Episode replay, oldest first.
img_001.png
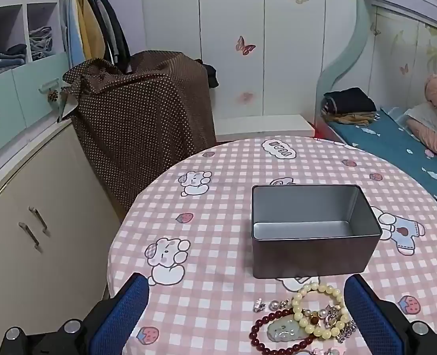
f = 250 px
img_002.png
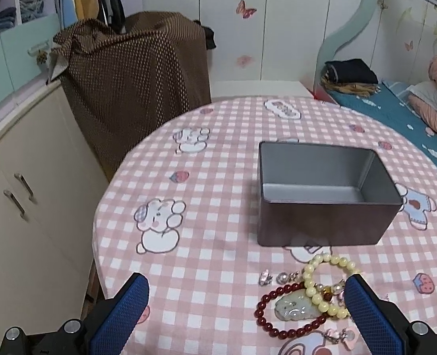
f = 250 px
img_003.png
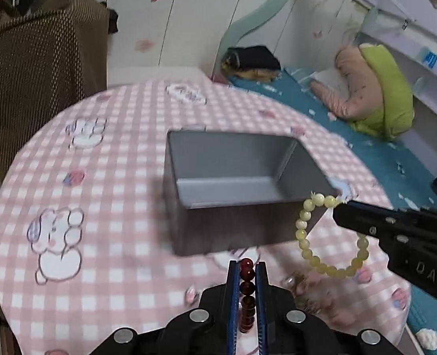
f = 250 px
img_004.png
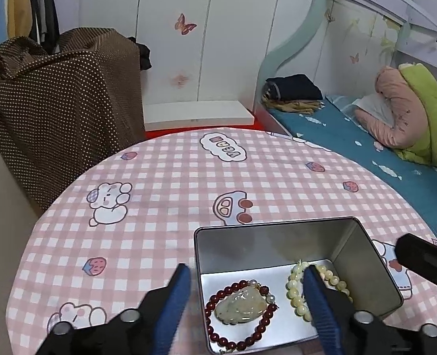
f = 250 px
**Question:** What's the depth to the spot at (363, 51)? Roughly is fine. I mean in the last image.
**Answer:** 1430 mm

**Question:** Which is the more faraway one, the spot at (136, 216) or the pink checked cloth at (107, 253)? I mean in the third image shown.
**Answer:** the spot at (136, 216)

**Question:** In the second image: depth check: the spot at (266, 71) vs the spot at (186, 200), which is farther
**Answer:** the spot at (266, 71)

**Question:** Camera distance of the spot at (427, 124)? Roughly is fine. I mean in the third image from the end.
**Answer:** 1028 mm

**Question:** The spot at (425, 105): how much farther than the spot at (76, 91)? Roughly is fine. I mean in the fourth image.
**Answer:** 366 mm

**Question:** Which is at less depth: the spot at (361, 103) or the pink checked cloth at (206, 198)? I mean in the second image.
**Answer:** the pink checked cloth at (206, 198)

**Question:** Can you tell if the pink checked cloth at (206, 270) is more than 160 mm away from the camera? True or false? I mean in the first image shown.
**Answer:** true

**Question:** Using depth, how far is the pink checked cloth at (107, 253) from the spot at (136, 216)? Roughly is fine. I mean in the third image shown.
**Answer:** 49 mm

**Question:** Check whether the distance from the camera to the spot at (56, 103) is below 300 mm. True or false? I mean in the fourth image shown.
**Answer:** false

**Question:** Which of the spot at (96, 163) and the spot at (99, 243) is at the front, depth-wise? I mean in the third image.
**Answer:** the spot at (99, 243)

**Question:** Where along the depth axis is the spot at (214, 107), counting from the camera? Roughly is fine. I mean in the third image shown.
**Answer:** 419 mm

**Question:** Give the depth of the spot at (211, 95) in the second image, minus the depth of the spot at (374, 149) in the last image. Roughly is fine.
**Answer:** 241 mm

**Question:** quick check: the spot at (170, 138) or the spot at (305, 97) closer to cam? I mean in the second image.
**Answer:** the spot at (170, 138)

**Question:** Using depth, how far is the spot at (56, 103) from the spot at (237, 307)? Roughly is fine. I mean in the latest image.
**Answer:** 741 mm

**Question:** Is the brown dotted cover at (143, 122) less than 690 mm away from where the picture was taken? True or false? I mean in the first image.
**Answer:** false

